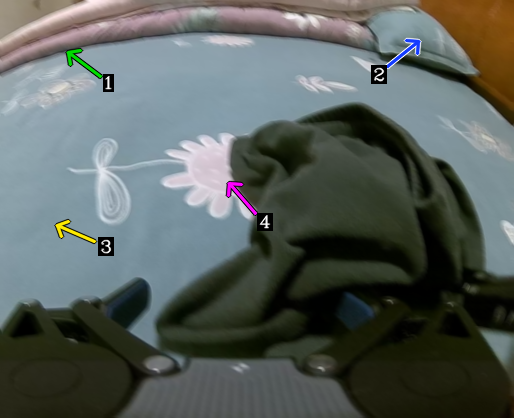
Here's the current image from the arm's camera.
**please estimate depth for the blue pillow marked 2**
68.9 cm.

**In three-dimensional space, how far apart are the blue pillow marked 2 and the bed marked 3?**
105.0 cm.

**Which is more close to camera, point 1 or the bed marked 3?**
The bed marked 3.

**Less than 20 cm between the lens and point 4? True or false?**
False.

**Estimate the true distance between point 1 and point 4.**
95.4 cm.

